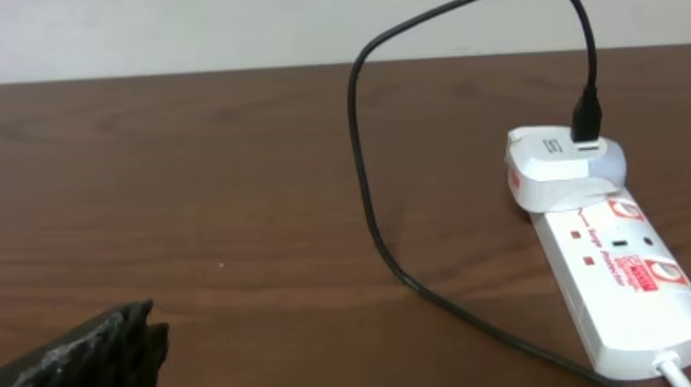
Is the socket at (613,264) on the left or right of the gripper as seen in the photo?
Answer:
Right.
How big is the sideways gap from the hand to the charger at (566,168), and which way? [meters]
Answer:
0.083 meters right.
how far do I still have to push forward to be even with the socket at (613,264)
[meters]
Answer:
0.177 meters.
